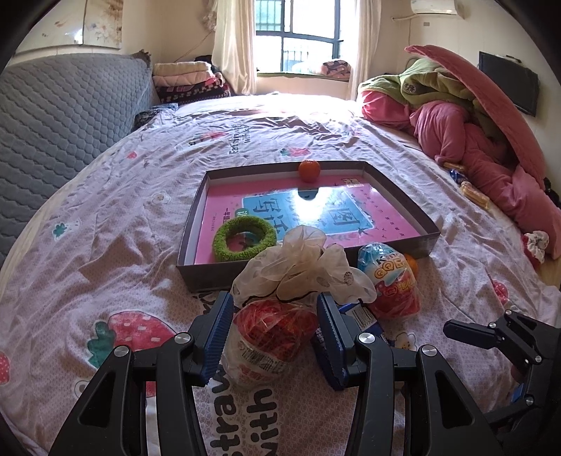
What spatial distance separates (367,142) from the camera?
1.767 ft

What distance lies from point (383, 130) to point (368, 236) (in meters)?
0.72

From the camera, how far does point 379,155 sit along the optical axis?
19.31 inches

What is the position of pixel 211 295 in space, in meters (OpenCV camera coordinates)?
(-0.064, 0.053, 0.201)

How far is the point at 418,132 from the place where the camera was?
1.991 ft

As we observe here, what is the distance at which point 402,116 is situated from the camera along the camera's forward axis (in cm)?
72.4

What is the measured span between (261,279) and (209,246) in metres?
0.13

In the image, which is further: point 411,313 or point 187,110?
point 187,110

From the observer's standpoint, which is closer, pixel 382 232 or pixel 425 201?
pixel 382 232

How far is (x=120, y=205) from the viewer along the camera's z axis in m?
0.30

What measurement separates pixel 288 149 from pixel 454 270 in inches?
16.82

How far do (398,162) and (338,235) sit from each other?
1.245ft

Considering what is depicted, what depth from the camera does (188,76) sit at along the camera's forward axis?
4.219 feet

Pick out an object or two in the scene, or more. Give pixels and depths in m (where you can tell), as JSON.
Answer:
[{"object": "white gauzy scrunchie", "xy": [301, 266], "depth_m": 0.131}, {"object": "dark box tray", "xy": [396, 196], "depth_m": 0.301}, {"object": "green ring", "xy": [244, 238]}, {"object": "red-and-white wrapped packet", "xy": [270, 336], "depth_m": 0.123}, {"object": "grey quilted headboard", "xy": [63, 115]}]

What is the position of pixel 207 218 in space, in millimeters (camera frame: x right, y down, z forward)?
(-98, -32, 292)

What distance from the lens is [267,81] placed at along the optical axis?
2.20m

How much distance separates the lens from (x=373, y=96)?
79.7 cm
